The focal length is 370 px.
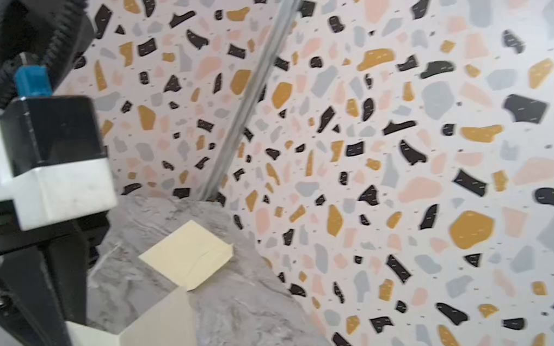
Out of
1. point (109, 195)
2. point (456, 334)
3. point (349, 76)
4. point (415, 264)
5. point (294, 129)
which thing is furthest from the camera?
point (294, 129)

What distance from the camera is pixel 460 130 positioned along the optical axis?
667mm

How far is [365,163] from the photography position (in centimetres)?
77.0

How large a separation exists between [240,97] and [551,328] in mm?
760

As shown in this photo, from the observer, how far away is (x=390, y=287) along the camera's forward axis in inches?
27.72

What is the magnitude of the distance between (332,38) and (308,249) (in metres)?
0.44

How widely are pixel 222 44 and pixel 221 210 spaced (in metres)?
0.39

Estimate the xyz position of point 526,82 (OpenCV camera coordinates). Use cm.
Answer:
(37.6, -12.5, 61.9)

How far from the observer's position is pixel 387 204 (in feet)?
2.39

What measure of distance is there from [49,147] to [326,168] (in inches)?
28.44

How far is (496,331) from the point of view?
23.23 inches

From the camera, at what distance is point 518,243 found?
1.938ft

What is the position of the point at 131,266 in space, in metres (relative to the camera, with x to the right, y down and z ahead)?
(-0.265, 0.159, 0.631)

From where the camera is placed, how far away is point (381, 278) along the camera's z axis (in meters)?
0.72

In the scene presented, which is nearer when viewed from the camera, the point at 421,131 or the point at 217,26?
the point at 421,131

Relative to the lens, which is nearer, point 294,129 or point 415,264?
point 415,264

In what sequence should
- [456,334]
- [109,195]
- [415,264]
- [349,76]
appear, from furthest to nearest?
[349,76], [415,264], [456,334], [109,195]

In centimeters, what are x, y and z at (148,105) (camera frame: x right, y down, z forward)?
(-29.8, -14.2, 83.0)

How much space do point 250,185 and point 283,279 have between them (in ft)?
0.82

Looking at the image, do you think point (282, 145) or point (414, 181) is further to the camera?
point (282, 145)

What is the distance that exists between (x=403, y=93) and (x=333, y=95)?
152mm

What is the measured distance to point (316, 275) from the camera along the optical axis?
2.654 ft

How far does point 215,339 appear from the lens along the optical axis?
585 millimetres
